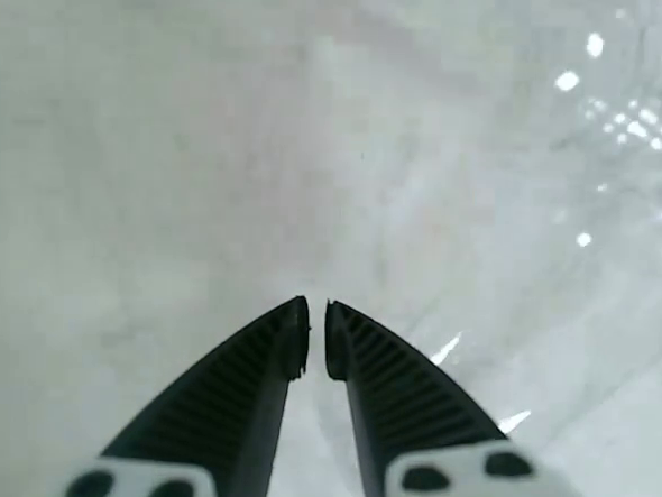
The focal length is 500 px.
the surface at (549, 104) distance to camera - 13.7 centimetres
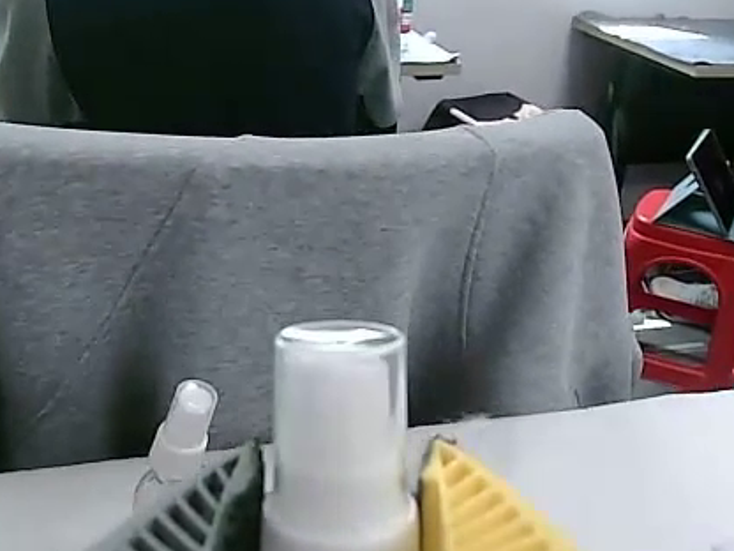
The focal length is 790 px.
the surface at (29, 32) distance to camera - 78.1 centimetres
